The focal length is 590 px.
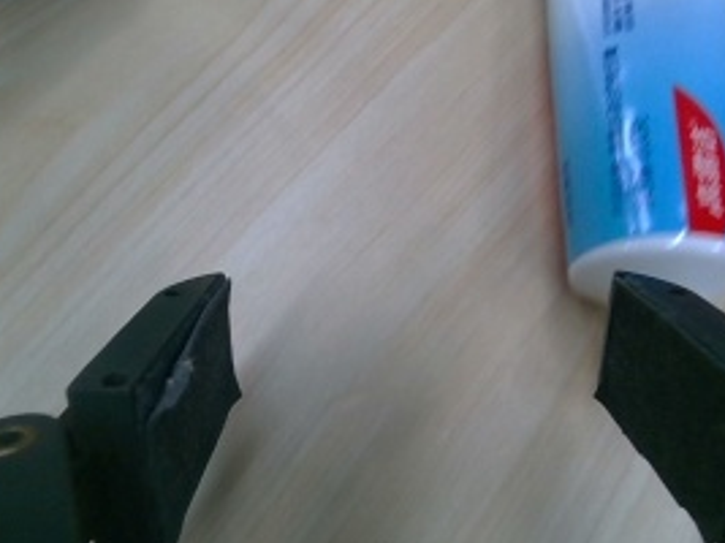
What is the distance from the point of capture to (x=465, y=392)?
5.38 inches

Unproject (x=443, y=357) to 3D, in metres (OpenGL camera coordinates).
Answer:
(0.019, -0.020, -0.138)

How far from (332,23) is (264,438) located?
0.369ft

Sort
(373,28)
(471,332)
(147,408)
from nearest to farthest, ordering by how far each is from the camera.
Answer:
(147,408) < (471,332) < (373,28)

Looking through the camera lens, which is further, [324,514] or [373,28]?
[373,28]

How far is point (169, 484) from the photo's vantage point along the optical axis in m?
0.072

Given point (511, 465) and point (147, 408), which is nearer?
point (147, 408)

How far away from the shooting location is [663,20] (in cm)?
13.8

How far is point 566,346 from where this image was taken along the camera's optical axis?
0.144 meters

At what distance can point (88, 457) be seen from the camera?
0.067 m

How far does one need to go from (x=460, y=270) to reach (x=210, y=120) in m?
0.073

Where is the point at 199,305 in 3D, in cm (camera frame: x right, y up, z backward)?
(-2.4, -0.5, -8.7)

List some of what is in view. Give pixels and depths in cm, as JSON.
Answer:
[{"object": "tube", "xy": [655, 112], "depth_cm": 12.8}]

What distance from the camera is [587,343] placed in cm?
14.5

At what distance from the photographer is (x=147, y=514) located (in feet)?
0.226

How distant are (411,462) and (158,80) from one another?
112 millimetres

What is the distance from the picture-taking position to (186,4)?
158mm

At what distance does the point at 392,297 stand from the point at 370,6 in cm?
8.6
